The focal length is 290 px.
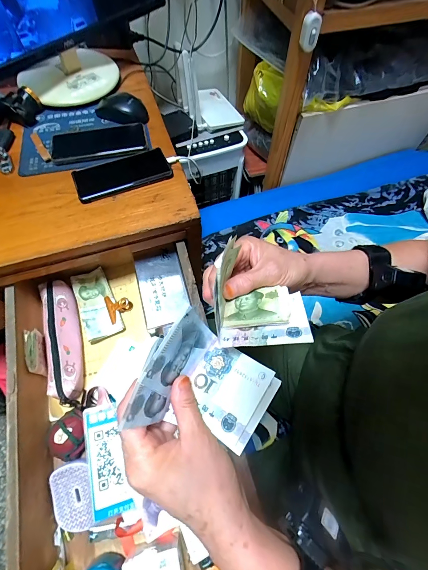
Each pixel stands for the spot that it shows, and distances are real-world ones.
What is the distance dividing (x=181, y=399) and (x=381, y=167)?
1.026m

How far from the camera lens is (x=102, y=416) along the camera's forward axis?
43.9 centimetres

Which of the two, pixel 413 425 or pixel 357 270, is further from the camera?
pixel 357 270

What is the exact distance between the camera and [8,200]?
0.472 metres

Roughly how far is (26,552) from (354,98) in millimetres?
1078

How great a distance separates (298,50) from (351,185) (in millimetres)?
504

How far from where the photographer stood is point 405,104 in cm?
80.8

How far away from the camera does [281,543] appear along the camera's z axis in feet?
0.778

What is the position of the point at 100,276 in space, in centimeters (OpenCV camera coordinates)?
(-21.8, -1.7, 54.7)

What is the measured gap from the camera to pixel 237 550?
0.698 ft

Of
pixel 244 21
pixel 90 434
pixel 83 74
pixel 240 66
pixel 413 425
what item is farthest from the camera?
pixel 240 66

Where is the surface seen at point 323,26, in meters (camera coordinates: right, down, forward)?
(0.211, -0.499, 0.550)

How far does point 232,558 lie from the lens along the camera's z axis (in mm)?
212

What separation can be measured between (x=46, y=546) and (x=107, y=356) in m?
0.259

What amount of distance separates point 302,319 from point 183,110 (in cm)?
81.7

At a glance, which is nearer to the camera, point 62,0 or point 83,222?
point 83,222

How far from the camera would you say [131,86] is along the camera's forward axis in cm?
62.5

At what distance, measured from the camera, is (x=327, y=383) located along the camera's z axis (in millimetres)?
448

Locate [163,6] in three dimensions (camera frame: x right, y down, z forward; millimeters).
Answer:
(-110, -609, 623)

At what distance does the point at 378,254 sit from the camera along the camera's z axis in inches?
14.54

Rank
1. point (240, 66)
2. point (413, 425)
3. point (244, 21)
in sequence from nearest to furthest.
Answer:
1. point (413, 425)
2. point (244, 21)
3. point (240, 66)

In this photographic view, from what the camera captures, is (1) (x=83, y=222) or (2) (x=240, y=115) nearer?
(1) (x=83, y=222)

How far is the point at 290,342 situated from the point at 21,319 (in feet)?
1.431
